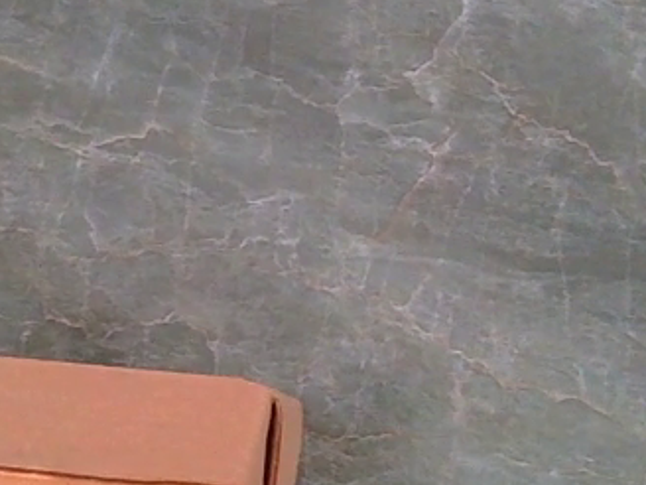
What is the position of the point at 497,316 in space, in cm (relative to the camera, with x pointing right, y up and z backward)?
(4.8, -2.1, -21.9)

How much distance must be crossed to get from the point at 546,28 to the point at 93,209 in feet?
0.48

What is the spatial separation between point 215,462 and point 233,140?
14.4 cm

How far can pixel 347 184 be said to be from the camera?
0.751 ft

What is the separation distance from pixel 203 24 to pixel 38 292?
0.321 ft

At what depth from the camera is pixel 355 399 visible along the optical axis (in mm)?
216

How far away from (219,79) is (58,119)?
0.173 feet

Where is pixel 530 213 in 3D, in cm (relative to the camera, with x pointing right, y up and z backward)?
(5.9, 0.8, -22.5)

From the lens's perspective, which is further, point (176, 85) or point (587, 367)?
point (176, 85)

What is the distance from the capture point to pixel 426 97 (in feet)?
0.77

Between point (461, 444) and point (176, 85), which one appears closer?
point (461, 444)

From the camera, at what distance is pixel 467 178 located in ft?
0.75

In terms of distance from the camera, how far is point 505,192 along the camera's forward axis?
0.744 feet

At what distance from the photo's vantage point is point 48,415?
0.11 meters

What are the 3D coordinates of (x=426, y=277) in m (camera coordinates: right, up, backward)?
(0.029, -0.010, -0.222)

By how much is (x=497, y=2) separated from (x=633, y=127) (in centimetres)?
5.5

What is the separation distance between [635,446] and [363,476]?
0.07 metres

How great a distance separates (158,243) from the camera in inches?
8.95

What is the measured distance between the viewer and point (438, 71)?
23.5cm

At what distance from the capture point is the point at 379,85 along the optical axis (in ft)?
0.77
